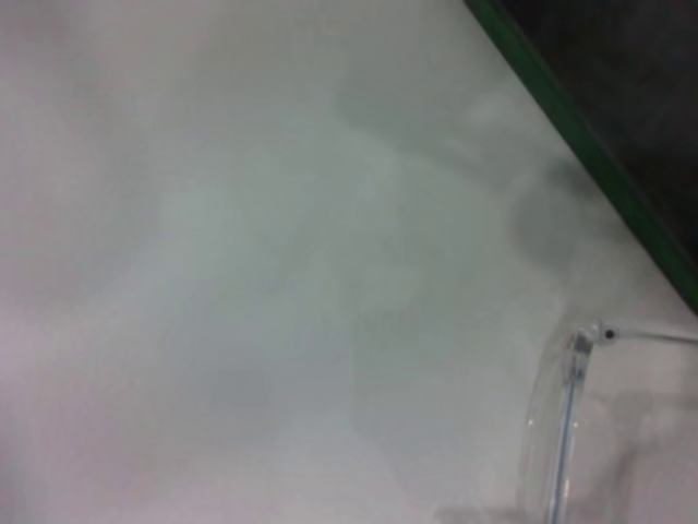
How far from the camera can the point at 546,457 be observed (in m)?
0.198

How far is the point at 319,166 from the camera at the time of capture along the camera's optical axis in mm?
219

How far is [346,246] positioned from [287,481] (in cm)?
7.4

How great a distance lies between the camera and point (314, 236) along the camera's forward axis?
214 mm

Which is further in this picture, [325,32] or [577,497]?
[325,32]

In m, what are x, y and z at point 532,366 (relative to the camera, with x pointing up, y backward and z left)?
(-0.032, -0.204, -0.054)

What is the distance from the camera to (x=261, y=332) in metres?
0.208

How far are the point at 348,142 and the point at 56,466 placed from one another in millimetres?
136

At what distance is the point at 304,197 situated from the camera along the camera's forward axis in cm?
21.7

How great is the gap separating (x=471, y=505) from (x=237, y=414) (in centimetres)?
7.5

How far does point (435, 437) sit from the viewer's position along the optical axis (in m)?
0.200

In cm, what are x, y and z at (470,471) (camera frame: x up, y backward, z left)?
(-6.2, -19.7, -3.4)

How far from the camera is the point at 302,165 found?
0.721 ft

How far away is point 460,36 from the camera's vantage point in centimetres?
22.8

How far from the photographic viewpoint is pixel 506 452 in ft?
0.651

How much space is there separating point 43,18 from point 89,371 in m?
0.127

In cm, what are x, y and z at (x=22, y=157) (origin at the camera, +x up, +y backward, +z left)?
(3.6, -22.4, 11.2)

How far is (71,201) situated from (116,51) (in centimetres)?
5.5

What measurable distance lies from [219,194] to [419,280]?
0.234 ft
